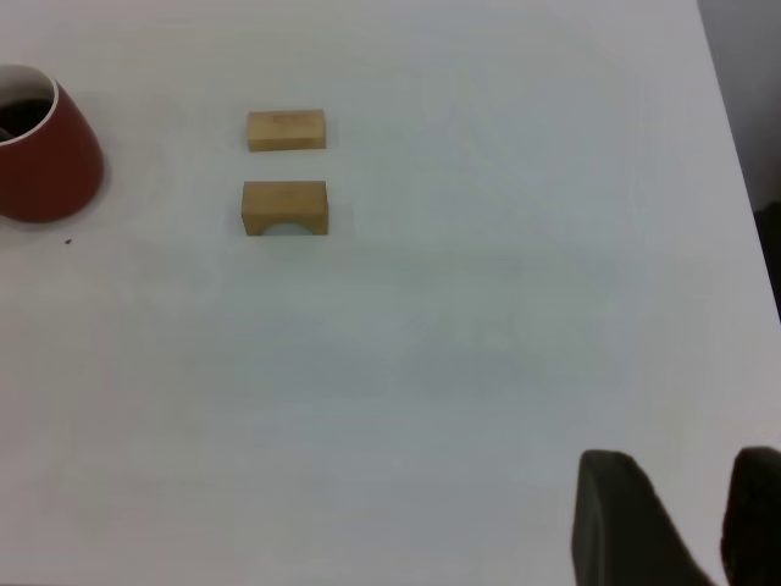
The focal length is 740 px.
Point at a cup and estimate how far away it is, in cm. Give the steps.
Position in the image: (50, 149)
Edge pixels: (51, 78), (51, 220)
Size in pixels = 220 − 78 = 142 px
Real size ≈ 10.1 cm
Distance = focal length × real size / size in pixels = 740 × 10.1 / 142 = 52.6 cm
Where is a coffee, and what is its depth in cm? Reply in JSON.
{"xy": [20, 116], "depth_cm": 54.7}
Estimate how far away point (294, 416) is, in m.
0.488
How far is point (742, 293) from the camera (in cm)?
54.4
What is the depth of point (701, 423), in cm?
49.5
